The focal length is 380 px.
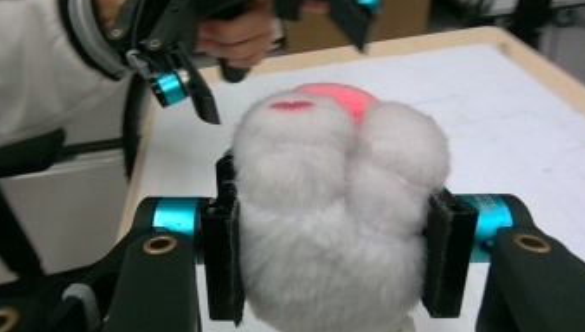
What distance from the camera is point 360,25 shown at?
209 millimetres

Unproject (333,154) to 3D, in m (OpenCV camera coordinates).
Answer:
(0.009, -0.003, 0.084)

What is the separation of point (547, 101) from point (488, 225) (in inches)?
18.49

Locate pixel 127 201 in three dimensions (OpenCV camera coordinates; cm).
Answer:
(-17.4, 3.7, 39.1)

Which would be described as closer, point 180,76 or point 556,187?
point 180,76

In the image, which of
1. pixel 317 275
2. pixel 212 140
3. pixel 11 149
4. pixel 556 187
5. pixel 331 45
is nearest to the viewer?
pixel 317 275

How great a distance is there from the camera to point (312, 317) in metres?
0.08

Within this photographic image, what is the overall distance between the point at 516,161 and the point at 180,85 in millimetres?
352

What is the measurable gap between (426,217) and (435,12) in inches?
98.49

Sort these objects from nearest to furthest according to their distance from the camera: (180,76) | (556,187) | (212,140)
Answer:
1. (180,76)
2. (556,187)
3. (212,140)

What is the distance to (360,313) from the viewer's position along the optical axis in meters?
0.08

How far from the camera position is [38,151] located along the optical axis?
491mm

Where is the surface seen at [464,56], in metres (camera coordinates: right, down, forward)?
(0.254, -0.162, 0.560)

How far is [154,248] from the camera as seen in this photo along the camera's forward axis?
2.81 inches

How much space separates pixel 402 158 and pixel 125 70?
300mm

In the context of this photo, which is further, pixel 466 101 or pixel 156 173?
pixel 466 101

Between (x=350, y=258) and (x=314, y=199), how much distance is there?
1.5 cm

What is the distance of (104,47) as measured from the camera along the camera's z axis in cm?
29.5

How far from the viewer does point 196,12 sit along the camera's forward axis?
0.21 m

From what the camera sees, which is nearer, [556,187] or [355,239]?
[355,239]

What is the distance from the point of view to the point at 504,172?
0.38 metres

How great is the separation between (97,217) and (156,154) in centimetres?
98.7

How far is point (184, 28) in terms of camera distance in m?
0.20
